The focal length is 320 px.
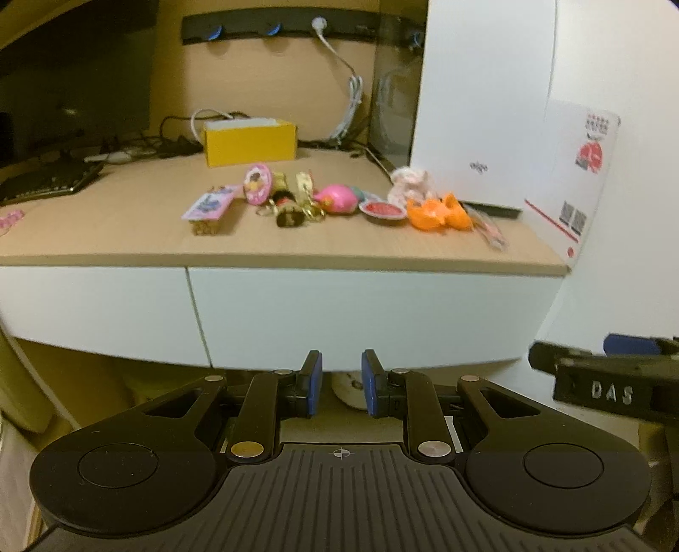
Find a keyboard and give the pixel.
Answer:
(43, 182)

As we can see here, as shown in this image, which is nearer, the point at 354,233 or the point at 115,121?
the point at 354,233

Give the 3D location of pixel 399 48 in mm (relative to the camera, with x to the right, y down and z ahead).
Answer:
(111, -396, 443)

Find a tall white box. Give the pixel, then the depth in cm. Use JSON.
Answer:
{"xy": [479, 98], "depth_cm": 34.8}

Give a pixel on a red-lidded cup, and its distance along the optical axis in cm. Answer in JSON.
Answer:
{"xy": [382, 208], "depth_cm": 38.8}

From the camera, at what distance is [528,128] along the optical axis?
0.37 metres

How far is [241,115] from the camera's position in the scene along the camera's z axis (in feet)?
2.39

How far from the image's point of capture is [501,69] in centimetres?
32.2

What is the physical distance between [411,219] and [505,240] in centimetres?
13.6

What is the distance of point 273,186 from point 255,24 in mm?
541

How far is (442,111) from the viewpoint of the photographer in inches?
14.16

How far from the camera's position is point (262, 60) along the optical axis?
2.148 ft

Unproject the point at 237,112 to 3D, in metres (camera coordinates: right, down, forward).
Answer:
(-0.258, -0.425, 0.726)

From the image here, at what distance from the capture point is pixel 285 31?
1.988 feet

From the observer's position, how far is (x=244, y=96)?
704 mm

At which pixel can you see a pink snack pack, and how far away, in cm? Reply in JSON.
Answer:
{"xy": [208, 208], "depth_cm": 33.9}

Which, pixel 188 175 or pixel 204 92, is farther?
pixel 204 92

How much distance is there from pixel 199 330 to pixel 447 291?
0.985 feet

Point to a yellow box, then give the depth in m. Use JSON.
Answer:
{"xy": [248, 142], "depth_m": 0.584}

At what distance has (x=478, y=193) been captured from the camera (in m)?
0.43

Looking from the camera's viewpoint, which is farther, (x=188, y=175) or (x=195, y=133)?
(x=195, y=133)

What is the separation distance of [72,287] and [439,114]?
0.53 m

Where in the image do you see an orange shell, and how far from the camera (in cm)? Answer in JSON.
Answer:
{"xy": [437, 209], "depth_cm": 38.0}
